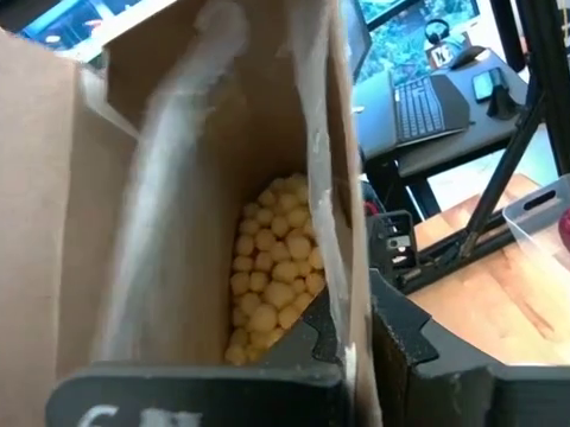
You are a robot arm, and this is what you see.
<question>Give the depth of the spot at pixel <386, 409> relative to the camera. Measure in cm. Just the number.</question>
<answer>7.0</answer>
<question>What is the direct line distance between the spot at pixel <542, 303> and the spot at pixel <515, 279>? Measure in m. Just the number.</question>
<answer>0.061</answer>
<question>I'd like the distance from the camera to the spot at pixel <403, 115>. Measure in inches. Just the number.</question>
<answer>41.7</answer>
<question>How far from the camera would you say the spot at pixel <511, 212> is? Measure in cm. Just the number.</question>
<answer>62.1</answer>
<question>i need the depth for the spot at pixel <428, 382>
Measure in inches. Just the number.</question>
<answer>2.0</answer>
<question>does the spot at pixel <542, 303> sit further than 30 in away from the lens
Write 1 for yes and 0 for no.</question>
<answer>0</answer>
